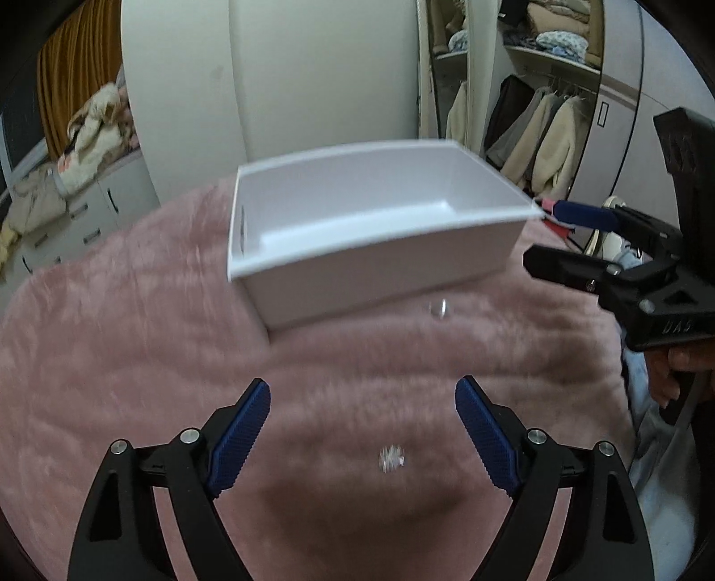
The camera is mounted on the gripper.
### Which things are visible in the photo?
The photo shows an open white box, two small shiny objects, a pink fuzzy cover, black grippers with blue pads, a person's hand, and a wardrobe with clothes.

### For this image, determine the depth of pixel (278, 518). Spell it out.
fifteen centimetres

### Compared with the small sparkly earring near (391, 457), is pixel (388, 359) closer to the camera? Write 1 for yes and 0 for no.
0

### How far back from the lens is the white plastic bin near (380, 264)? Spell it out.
twenty-two centimetres

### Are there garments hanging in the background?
Yes, there are.

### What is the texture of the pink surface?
Soft and fuzzy.

